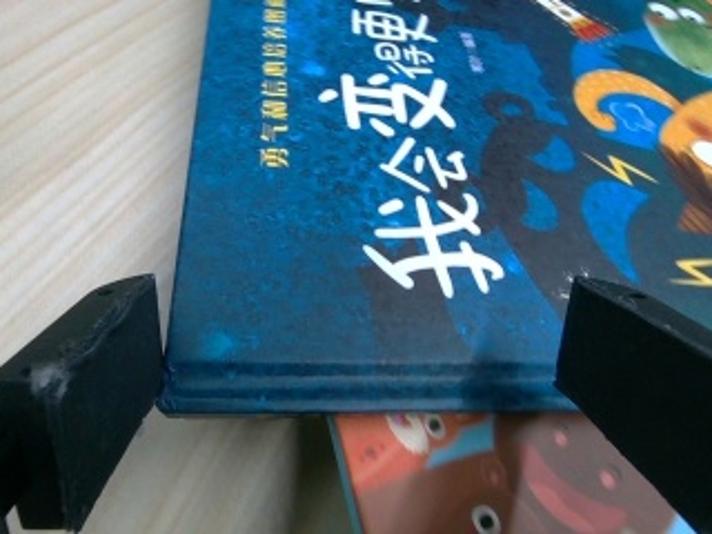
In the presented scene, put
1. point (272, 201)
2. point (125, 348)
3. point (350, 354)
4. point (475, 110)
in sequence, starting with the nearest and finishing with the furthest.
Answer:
point (125, 348), point (350, 354), point (272, 201), point (475, 110)

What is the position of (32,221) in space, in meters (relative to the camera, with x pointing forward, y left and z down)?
(0.147, 0.104, -0.015)

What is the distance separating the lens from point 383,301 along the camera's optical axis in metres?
0.102

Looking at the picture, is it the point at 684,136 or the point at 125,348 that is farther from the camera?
the point at 684,136

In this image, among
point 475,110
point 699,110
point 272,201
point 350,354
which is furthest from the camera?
point 699,110

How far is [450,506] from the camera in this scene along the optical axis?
100 mm

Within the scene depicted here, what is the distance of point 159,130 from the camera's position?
0.177m

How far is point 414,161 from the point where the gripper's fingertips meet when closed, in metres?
0.049

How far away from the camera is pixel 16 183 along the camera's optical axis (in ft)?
0.499

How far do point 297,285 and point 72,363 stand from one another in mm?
49

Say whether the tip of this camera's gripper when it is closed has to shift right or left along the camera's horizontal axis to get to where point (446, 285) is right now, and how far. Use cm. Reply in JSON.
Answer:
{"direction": "right", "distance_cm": 1.9}

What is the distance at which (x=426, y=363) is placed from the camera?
9.7cm

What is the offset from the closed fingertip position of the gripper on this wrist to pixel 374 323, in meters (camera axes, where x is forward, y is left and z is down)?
(-0.015, -0.003, 0.004)

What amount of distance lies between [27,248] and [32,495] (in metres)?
0.109

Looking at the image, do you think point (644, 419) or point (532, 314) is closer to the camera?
point (644, 419)

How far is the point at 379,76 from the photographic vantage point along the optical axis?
0.167 meters

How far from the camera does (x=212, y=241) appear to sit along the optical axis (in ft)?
0.347

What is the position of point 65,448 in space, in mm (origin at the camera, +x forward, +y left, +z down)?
(58, 37, 23)

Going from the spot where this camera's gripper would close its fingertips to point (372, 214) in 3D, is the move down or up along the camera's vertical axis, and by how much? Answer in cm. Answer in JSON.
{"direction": "up", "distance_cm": 2.1}

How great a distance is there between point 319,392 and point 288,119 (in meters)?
0.087

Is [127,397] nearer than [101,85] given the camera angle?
Yes

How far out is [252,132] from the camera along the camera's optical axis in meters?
0.137

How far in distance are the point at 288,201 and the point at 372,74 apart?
0.073 m

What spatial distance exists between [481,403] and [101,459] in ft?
0.222

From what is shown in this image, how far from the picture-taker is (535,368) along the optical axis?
101 millimetres

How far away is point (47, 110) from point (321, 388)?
156mm

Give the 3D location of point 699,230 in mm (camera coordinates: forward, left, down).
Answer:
(148, -100, -11)
